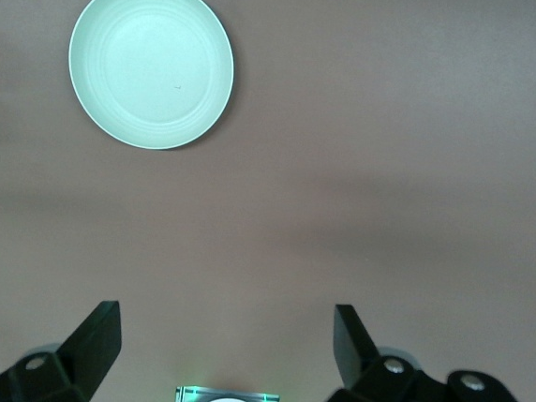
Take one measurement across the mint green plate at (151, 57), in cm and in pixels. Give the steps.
True span ≈ 22.5 cm
Edge pixels: (69, 63), (232, 63)
Span in pixels = 232 − 69 = 163 px
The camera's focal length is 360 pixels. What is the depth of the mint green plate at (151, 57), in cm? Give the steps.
Depth = focal length × true span ÷ span in pixels = 360 × 22.5 ÷ 163 = 49.7 cm
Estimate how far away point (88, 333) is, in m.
0.123
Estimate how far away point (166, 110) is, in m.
0.533
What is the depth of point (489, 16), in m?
0.512
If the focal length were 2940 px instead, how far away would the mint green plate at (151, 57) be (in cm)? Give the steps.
Depth = focal length × true span ÷ span in pixels = 2940 × 22.5 ÷ 163 = 405.8 cm
